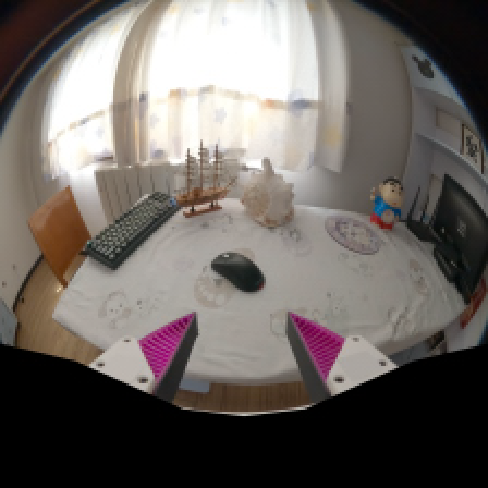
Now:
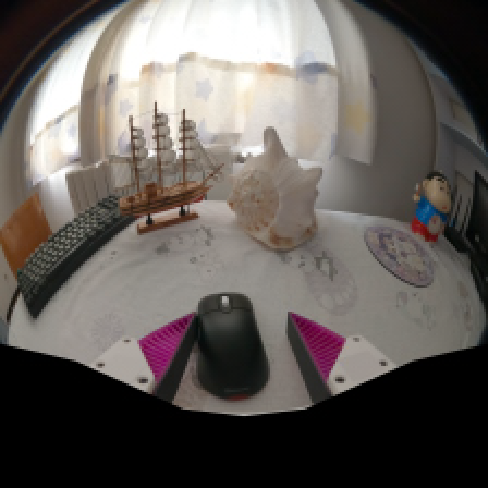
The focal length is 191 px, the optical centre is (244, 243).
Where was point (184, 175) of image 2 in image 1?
[214, 183]
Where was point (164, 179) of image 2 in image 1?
[203, 185]
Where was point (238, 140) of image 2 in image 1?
[244, 154]
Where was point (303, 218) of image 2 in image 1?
[283, 210]
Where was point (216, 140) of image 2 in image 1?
[228, 153]
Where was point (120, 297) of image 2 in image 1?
[187, 248]
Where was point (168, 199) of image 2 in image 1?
[206, 197]
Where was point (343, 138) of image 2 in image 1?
[320, 152]
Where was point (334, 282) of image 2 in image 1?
[298, 243]
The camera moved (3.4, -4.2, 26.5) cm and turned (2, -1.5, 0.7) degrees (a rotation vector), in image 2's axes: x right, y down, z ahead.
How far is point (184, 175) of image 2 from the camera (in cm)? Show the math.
Match in image 1: (214, 183)
Lens distortion: too large to triangulate
Depth ≈ 32.9 cm
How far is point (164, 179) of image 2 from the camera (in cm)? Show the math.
Match in image 1: (203, 185)
Lens distortion: too large to triangulate
Depth ≈ 31.8 cm
